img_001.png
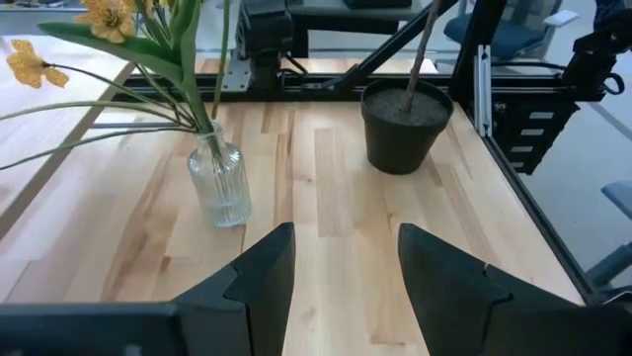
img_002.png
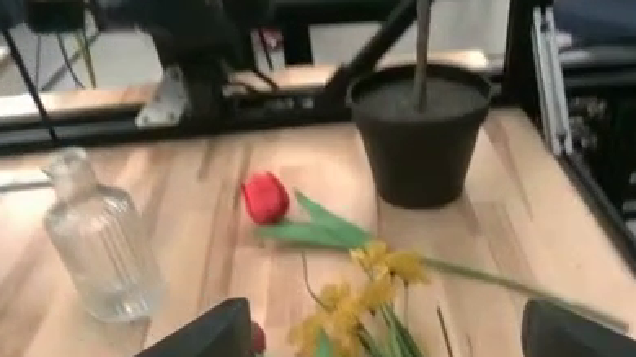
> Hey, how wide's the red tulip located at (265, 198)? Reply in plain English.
My estimate is 4cm.
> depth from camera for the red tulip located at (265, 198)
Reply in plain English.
It's roughly 46cm from the lens.
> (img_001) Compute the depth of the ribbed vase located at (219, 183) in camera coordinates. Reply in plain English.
About 34cm from the camera.
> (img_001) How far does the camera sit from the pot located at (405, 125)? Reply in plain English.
Around 39cm.
